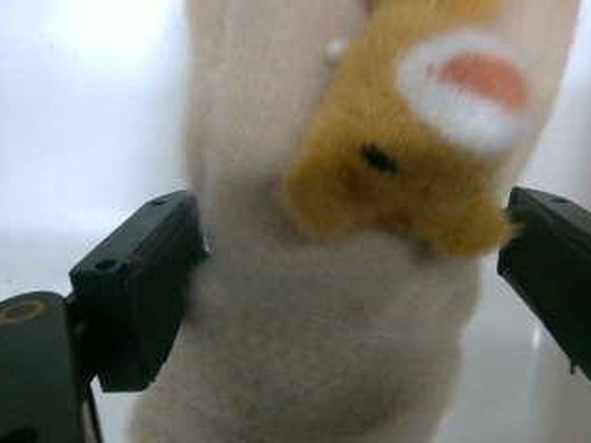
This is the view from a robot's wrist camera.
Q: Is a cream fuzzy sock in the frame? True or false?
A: True
